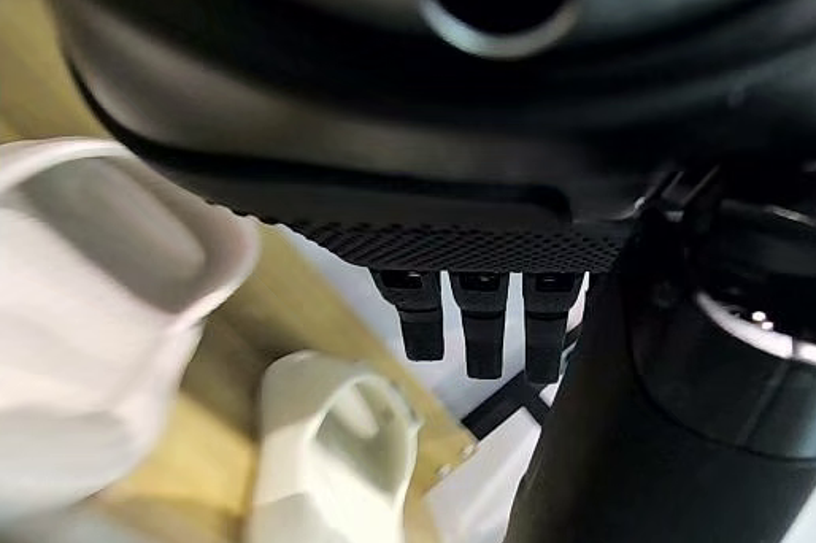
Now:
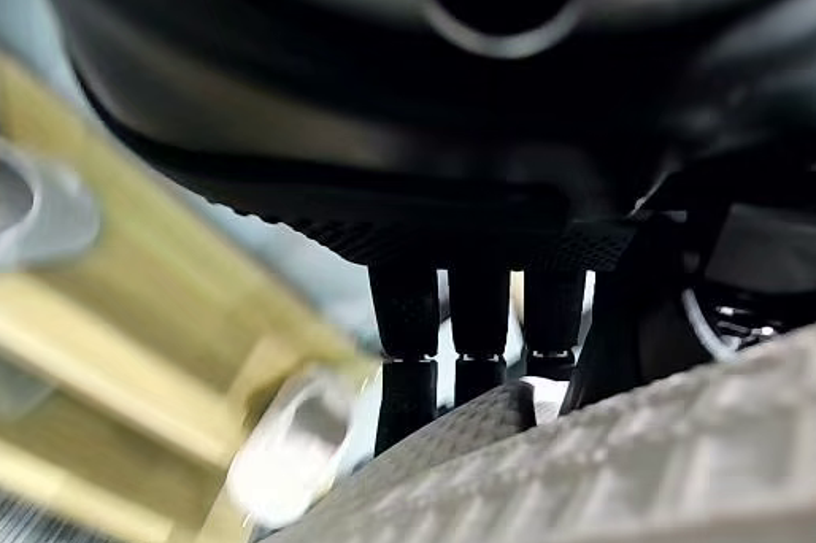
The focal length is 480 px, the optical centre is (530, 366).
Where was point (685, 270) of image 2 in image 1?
on the gripper
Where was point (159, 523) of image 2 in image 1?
out of view
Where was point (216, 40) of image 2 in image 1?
on the gripper
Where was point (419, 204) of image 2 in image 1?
on the gripper
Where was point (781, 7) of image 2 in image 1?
on the gripper
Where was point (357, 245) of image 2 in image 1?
on the gripper
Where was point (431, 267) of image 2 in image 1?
on the gripper
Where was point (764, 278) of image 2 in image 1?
on the gripper
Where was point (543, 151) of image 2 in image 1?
on the gripper
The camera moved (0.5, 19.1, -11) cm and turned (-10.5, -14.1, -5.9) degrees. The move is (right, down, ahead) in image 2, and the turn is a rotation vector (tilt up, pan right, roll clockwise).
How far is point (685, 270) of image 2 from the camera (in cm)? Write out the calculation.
Same point in image 1: it moves with the camera, so can't triangulate
Depth by eye ≈ 7.4 cm
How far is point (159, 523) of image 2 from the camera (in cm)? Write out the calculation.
Same point in image 1: out of view, so can't triangulate
Depth by eye ≈ 57.4 cm
